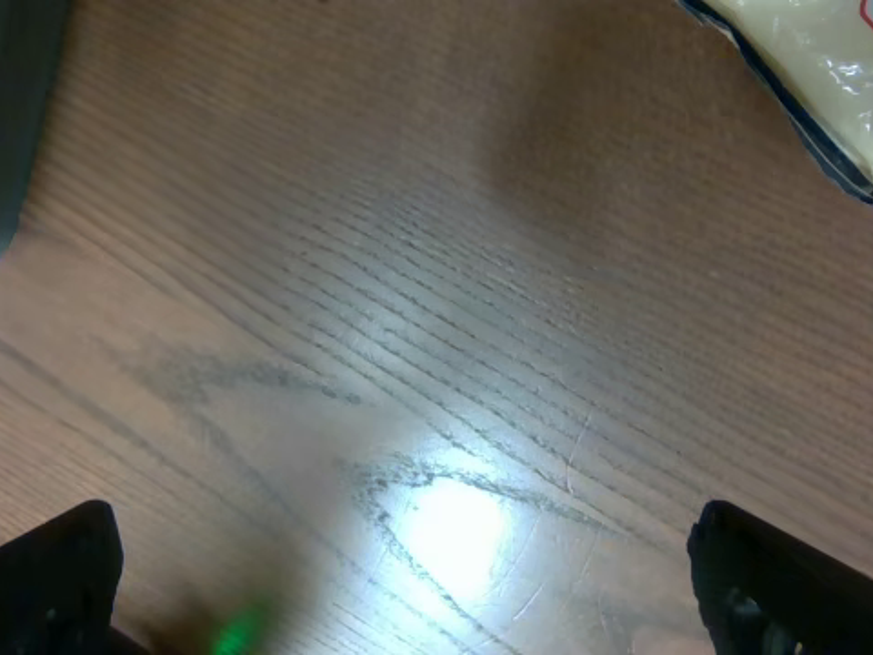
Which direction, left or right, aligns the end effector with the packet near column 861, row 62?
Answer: From what I can see, right.
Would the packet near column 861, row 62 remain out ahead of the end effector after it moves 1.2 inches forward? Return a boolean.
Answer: true
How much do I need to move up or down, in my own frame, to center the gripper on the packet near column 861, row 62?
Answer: Target offset 3 inches up.
